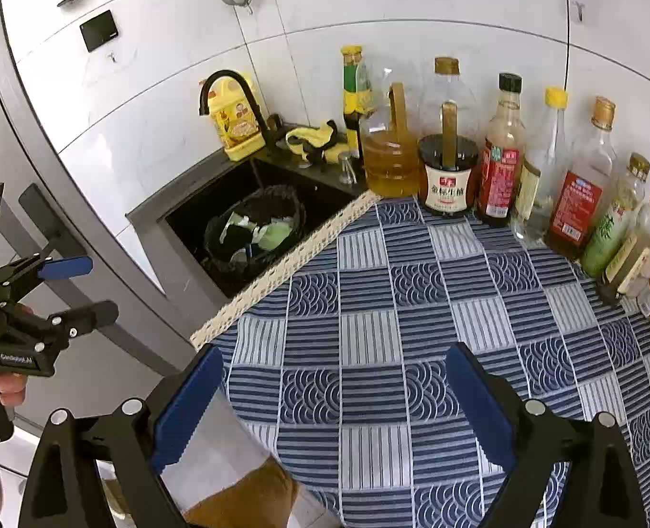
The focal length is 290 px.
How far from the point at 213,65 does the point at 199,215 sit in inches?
17.01

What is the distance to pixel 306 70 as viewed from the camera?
0.592 m

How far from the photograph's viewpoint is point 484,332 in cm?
31.9

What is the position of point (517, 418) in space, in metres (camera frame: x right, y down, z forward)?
(0.054, 0.043, 0.061)

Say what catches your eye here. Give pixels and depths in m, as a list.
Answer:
- bottles [527, 166]: 0.316 m

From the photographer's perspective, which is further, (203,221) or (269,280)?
(203,221)

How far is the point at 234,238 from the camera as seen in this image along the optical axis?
67.9 cm

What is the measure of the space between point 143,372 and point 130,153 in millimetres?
813

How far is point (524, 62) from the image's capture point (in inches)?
10.34

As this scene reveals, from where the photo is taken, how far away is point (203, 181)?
753 millimetres

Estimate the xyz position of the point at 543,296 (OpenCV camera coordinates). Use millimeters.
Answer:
(302, 45, 323)

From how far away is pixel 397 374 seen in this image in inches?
12.40

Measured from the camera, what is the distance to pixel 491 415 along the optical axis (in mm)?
70

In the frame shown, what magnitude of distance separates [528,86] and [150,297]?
1.092 m

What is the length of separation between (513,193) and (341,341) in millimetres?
332

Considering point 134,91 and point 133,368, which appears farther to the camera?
point 133,368

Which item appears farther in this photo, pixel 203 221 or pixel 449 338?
pixel 203 221

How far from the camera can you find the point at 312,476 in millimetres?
254
